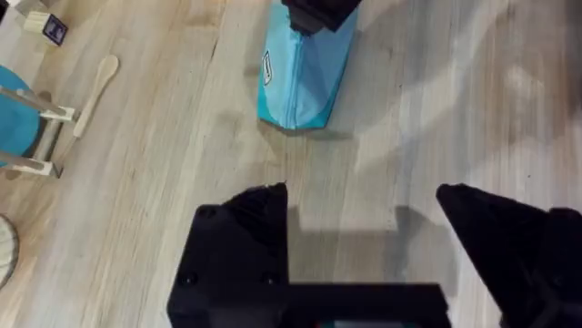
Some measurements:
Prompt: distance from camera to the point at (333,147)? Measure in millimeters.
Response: Depth: 360 mm.

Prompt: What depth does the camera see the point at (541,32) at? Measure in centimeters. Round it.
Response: It's about 37 cm away.

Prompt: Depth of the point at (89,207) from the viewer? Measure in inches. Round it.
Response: The point at (89,207) sits about 15 in away.

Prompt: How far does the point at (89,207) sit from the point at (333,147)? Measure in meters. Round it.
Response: Straight line: 0.28 m.

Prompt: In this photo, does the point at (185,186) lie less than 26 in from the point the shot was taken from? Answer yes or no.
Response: yes

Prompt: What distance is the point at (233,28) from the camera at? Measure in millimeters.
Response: About 412 mm.

